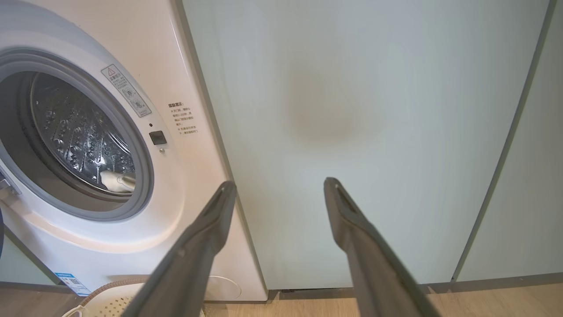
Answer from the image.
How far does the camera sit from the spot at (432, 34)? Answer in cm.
23.6 centimetres
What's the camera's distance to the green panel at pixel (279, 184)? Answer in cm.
34.9 centimetres
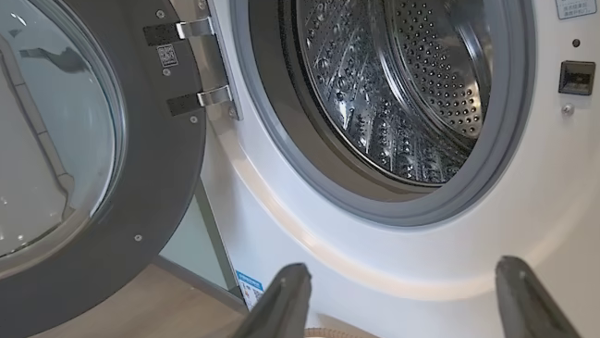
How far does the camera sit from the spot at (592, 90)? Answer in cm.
26.4 centimetres
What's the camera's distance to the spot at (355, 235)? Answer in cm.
51.1 centimetres
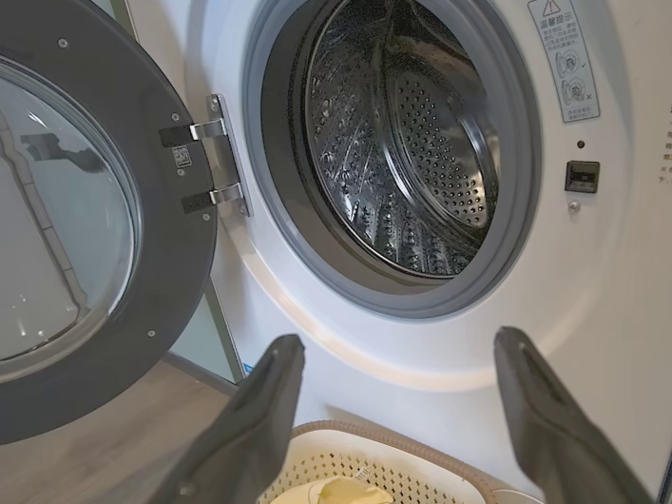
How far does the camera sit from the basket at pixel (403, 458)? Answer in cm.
53.4 centimetres
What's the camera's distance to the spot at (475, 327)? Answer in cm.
42.1 centimetres
